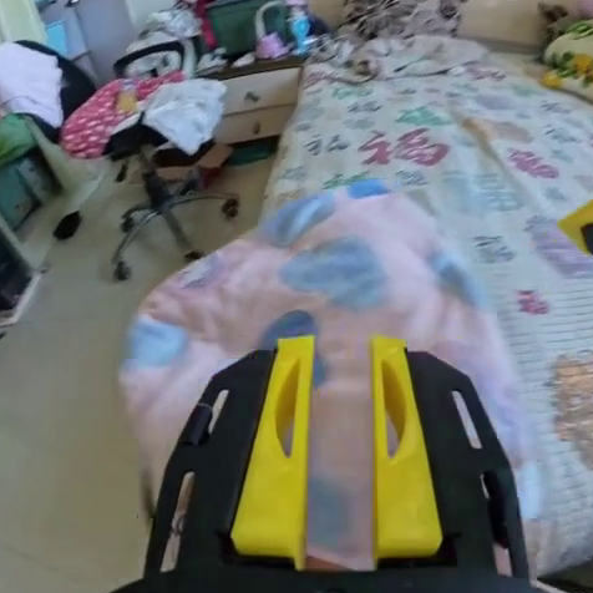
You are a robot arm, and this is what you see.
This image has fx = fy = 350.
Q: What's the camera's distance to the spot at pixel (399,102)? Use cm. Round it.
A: 98 centimetres.
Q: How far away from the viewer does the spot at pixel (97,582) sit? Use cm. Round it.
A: 69 centimetres.
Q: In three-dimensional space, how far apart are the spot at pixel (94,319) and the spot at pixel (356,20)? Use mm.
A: 1767 millimetres.
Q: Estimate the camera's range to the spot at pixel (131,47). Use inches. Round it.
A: 56 inches.
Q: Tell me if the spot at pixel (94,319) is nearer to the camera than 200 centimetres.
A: Yes.
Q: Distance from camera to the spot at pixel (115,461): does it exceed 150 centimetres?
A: No.
